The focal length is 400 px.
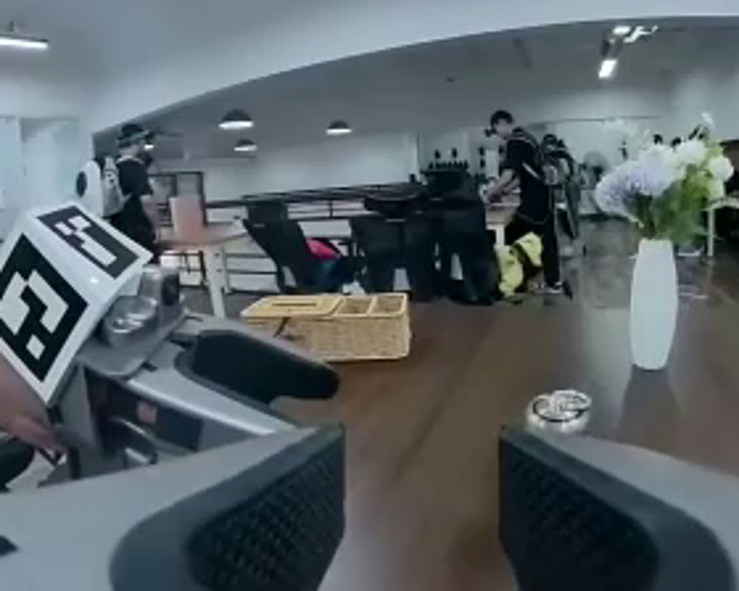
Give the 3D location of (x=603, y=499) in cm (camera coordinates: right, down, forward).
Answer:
(4.0, 3.8, 6.1)

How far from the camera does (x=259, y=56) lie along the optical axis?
340.0 centimetres

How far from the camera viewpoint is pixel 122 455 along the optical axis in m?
0.181

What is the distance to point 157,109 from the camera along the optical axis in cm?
413.9

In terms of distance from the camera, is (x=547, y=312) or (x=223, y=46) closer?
(x=547, y=312)

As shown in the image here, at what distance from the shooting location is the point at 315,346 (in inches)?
30.63

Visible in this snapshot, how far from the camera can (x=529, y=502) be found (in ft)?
0.283

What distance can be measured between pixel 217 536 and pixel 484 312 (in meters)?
0.914

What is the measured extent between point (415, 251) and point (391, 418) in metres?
1.842

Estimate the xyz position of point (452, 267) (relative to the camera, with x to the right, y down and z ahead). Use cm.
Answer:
(49.9, -16.3, 236.0)

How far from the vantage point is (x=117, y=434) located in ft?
0.586

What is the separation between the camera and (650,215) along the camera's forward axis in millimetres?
494

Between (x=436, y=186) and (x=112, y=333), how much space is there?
2.105m

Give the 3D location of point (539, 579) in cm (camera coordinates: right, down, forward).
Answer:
(3.9, 7.1, 8.3)

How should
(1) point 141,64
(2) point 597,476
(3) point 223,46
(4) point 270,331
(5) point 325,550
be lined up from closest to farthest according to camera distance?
1. (2) point 597,476
2. (5) point 325,550
3. (4) point 270,331
4. (3) point 223,46
5. (1) point 141,64

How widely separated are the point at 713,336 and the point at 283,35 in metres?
3.895

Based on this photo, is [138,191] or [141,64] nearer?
[138,191]

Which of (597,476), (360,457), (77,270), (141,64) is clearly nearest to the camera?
(597,476)

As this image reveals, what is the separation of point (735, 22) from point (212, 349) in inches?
147.29

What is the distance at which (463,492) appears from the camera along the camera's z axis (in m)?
0.409

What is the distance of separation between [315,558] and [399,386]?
0.568m

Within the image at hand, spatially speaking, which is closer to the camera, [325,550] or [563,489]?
[563,489]

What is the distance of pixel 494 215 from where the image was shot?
2.865 metres
